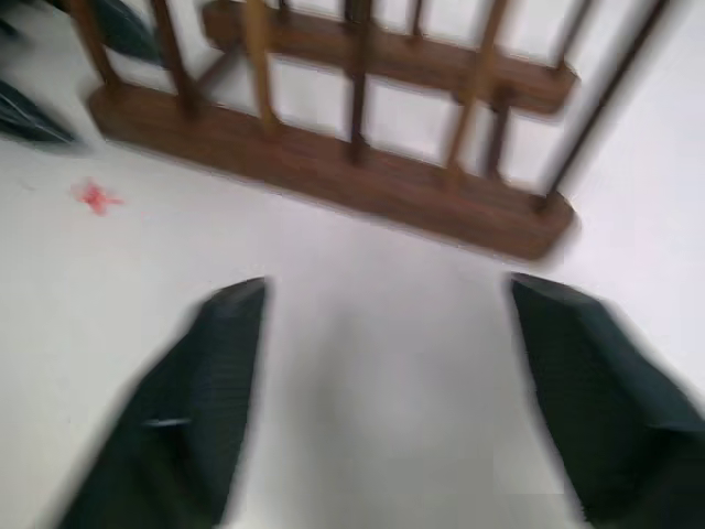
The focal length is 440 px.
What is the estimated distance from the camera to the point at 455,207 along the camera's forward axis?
0.174 m

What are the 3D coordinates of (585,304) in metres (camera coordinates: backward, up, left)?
(-0.078, -0.007, -0.043)

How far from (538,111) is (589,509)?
0.649 ft

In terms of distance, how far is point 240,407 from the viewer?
79 millimetres

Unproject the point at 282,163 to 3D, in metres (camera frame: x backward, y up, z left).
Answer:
(-0.185, 0.043, 0.027)

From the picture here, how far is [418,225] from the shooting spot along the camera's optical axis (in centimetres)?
18.1

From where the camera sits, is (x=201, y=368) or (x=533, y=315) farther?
(x=533, y=315)

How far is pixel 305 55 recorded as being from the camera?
244mm

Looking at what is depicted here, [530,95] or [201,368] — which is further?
[530,95]

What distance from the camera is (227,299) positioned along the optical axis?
0.085 metres

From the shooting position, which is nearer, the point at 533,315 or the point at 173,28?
the point at 533,315

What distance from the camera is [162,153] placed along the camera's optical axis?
20.2cm

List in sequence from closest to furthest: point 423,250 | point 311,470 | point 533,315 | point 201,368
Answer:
point 201,368, point 533,315, point 311,470, point 423,250

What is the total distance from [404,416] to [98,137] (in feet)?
0.646

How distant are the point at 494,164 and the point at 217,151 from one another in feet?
0.402

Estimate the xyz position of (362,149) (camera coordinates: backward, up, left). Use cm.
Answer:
(-18.1, 4.8, -0.7)

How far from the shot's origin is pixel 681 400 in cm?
6.1

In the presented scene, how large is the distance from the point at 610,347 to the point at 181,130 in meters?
0.176

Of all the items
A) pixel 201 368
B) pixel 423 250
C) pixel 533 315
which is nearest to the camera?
pixel 201 368

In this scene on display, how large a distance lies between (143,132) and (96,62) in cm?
3.2

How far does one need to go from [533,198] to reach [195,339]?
5.62 inches

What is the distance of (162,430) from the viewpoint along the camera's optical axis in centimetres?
5.9

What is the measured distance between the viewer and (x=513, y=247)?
170 millimetres
